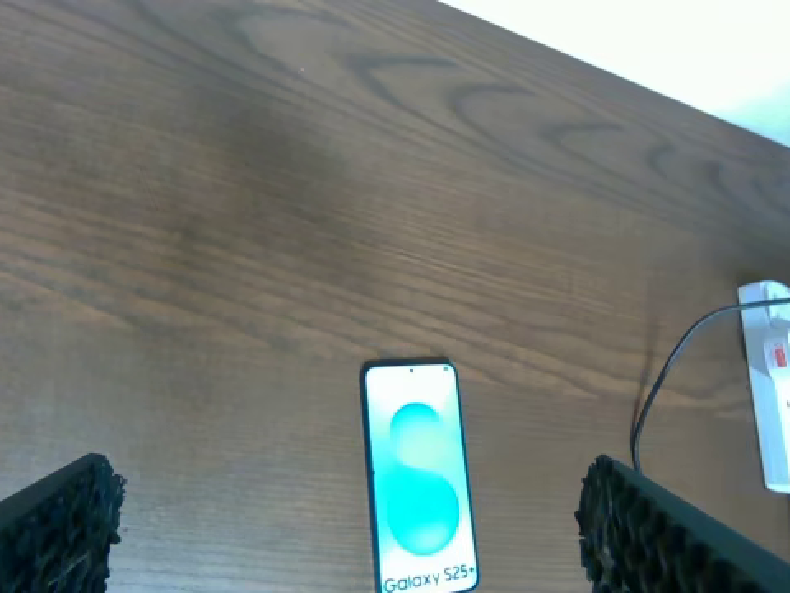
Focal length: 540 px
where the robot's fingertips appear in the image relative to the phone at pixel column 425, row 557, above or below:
Above
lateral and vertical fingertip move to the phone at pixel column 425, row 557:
Right: 4.8 cm, down: 24.3 cm
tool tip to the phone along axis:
17.5 cm
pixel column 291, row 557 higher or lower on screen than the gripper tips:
Lower
